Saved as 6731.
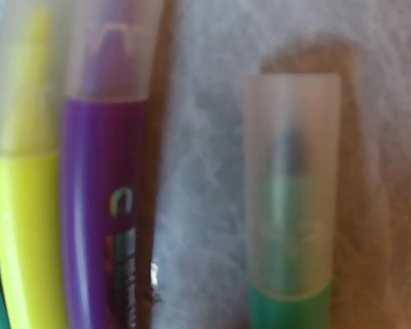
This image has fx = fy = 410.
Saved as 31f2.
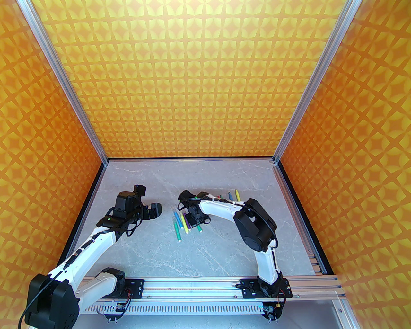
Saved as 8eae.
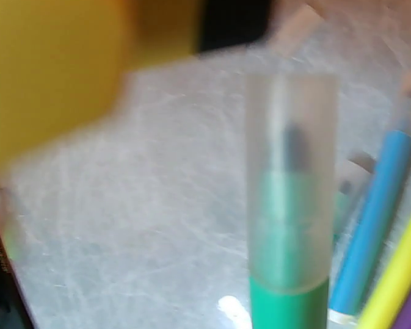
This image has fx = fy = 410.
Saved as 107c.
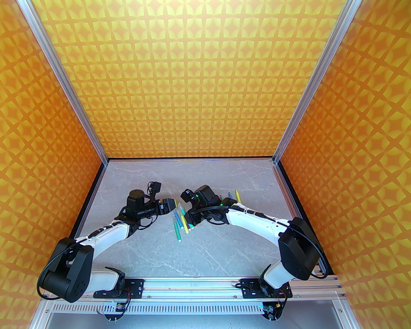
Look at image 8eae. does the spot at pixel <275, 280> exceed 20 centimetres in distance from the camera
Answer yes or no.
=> No.
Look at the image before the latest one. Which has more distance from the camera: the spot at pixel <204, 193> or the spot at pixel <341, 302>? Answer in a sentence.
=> Measured from the camera, the farther of the spot at pixel <341, 302> and the spot at pixel <204, 193> is the spot at pixel <204, 193>.
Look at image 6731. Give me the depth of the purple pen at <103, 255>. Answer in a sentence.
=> The distance between the lens and the purple pen at <103, 255> is 7.0 centimetres.
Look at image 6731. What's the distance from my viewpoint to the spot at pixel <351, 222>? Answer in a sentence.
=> The range from the camera to the spot at pixel <351, 222> is 7.4 centimetres.
